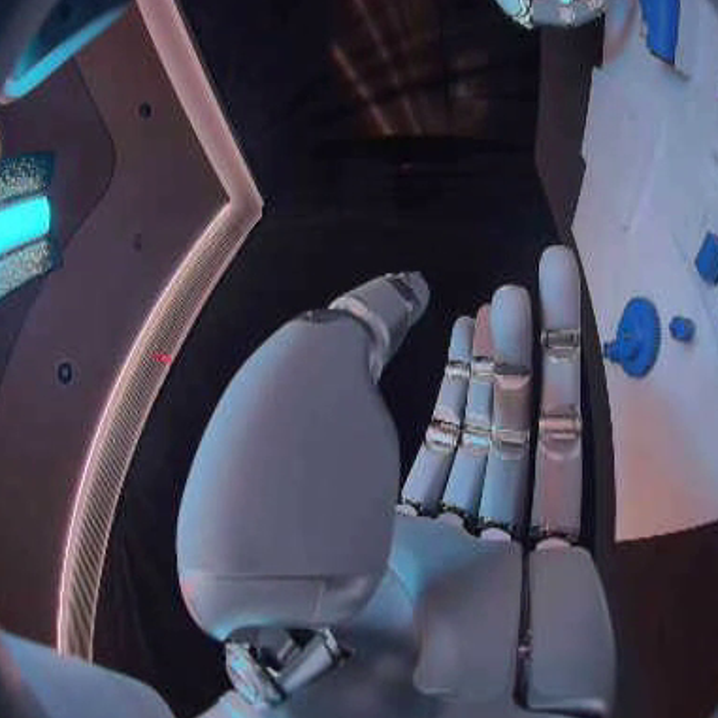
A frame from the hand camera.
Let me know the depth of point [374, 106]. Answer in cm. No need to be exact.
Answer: 91 cm
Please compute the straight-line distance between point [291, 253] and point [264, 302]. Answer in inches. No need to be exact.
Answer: 9 in
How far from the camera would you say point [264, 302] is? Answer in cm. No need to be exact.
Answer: 108 cm
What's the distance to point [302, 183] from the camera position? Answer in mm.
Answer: 1371 mm
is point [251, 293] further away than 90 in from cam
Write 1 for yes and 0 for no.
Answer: 0
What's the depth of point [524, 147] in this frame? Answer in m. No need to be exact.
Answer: 0.74 m
